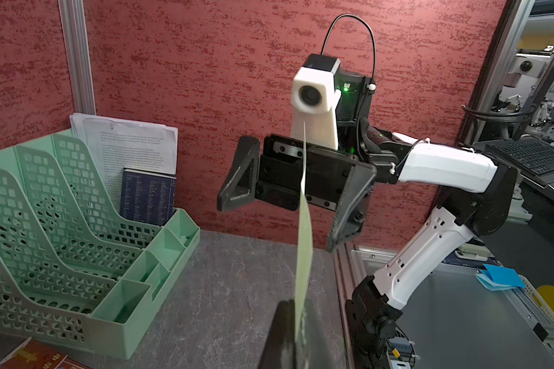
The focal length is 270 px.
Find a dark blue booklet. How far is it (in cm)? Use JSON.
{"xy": [146, 186], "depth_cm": 70.3}
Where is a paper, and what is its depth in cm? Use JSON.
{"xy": [125, 143], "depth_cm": 69.2}
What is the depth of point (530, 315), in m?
0.735
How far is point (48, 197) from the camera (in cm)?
58.6
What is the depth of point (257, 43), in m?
0.671
